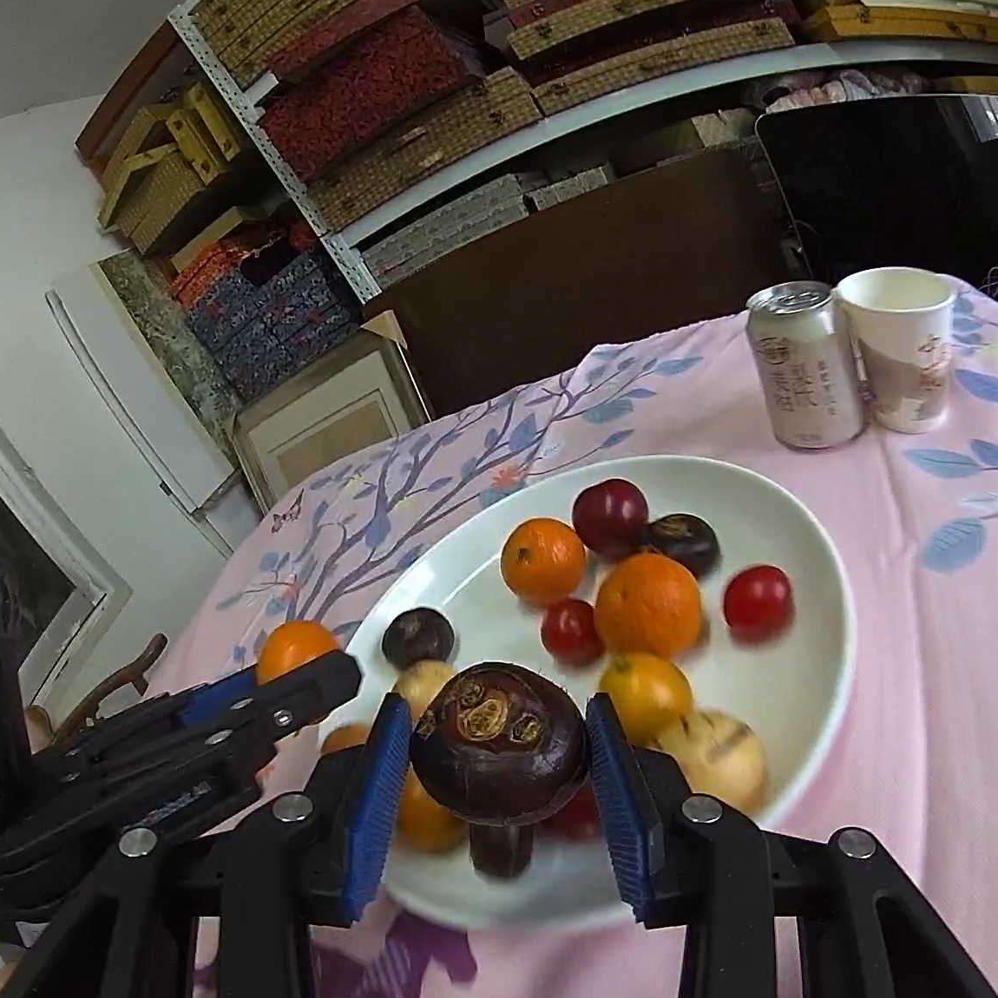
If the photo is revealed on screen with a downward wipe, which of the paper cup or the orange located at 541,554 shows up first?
The paper cup.
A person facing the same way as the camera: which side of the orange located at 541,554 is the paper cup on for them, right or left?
Right.
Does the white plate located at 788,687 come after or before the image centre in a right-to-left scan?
Before.
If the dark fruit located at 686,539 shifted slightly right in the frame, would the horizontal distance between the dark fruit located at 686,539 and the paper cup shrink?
Yes.
